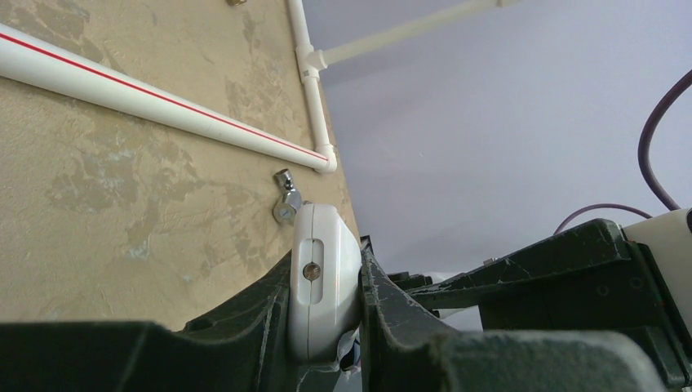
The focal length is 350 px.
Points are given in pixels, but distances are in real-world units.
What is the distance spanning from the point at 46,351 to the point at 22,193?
20.4cm

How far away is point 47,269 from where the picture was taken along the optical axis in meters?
0.185

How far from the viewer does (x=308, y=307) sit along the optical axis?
0.105 metres

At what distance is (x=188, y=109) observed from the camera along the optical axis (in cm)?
28.5

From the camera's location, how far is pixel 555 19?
27.36 inches

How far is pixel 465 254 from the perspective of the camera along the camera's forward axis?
2.613ft

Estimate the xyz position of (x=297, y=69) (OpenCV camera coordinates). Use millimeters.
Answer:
(-98, -236, 634)

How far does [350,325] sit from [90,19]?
11.07 inches

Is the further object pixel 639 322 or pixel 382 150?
pixel 382 150

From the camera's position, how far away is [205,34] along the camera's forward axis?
0.375 metres

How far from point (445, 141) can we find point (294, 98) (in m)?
0.356

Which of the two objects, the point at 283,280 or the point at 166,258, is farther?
the point at 166,258

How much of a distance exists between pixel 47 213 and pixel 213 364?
204 millimetres

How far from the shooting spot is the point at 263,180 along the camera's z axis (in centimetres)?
42.5

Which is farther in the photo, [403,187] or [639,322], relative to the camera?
[403,187]

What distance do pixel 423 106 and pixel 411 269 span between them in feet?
1.234

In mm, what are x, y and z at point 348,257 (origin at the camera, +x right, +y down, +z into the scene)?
(-1, 19, 116)

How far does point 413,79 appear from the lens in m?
0.772

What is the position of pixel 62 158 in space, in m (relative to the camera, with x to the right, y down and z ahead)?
(-0.171, -0.024, 0.205)

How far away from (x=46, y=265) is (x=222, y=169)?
0.181m

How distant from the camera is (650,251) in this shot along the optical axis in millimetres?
161

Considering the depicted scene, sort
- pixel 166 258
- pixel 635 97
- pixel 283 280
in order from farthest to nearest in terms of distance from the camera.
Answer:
1. pixel 635 97
2. pixel 166 258
3. pixel 283 280

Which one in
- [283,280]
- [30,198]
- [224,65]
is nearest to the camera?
[283,280]
